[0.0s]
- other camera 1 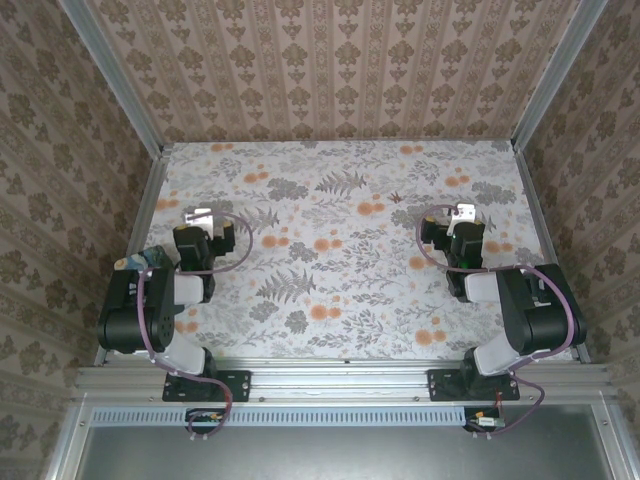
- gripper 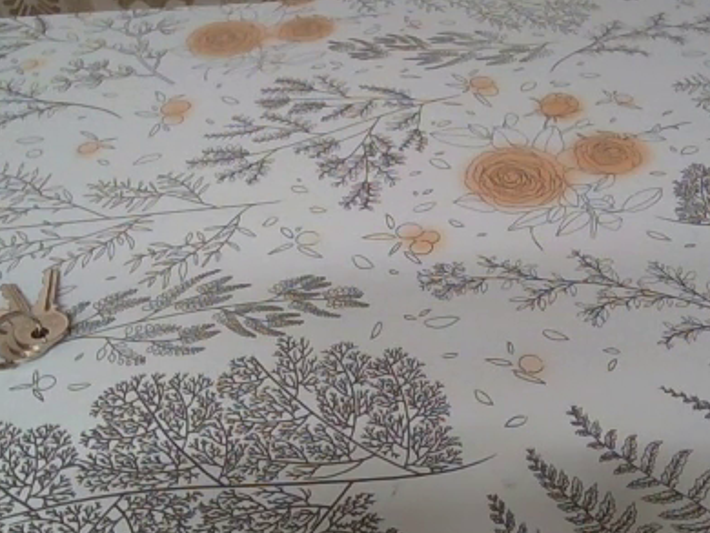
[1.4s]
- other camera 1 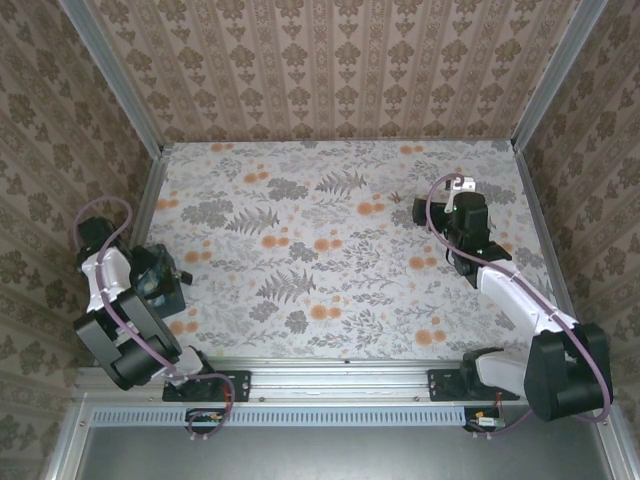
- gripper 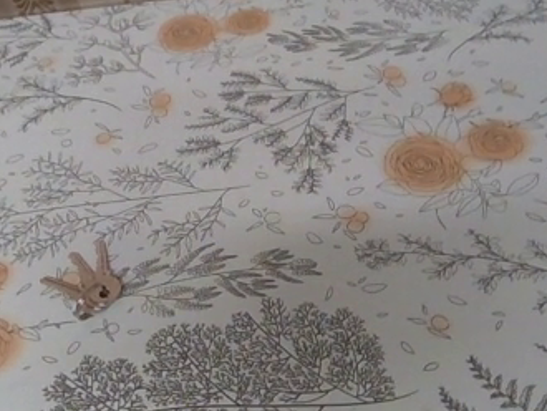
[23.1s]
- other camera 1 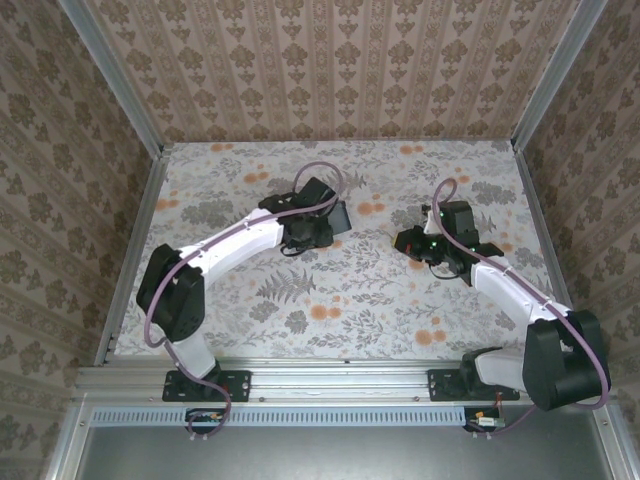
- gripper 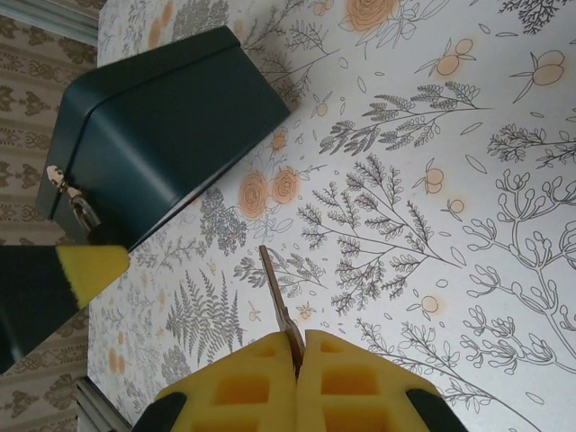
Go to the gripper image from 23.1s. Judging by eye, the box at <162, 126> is 18.2 centimeters from the camera.
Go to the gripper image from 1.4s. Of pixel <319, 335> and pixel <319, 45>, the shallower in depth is pixel <319, 335>.
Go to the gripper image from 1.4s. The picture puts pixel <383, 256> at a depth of 32.3 centimeters.
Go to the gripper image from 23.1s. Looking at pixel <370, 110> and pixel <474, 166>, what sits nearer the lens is pixel <474, 166>.
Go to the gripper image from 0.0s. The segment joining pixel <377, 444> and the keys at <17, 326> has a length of 12.5 centimeters.
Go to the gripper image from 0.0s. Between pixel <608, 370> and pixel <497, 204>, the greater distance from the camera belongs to pixel <497, 204>.
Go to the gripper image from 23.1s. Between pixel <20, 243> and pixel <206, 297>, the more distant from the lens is pixel <20, 243>.
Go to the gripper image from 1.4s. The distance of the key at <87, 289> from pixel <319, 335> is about 11.3 centimeters.
